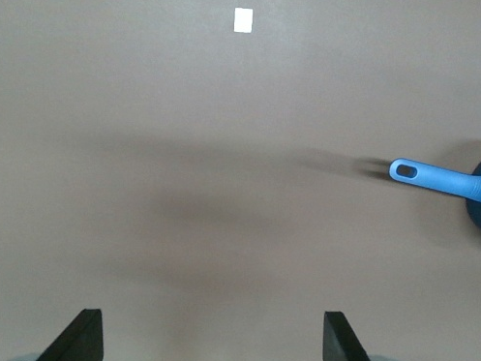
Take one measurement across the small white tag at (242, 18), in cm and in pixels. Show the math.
Real size ~ 3.1 cm
Edges: (242, 32), (243, 8)
Apparent size = sqrt((243 - 242)**2 + (32 - 8)**2) = 24 px
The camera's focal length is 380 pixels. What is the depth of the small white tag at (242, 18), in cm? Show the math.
Depth = focal length * real size / apparent size = 380 * 3.1 / 24 = 49.1 cm
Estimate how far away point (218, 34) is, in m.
0.516
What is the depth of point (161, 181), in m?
0.571
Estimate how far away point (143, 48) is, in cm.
51.7
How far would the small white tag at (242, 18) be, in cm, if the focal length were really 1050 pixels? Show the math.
Depth = focal length * real size / apparent size = 1050 * 3.1 / 24 = 135.6 cm
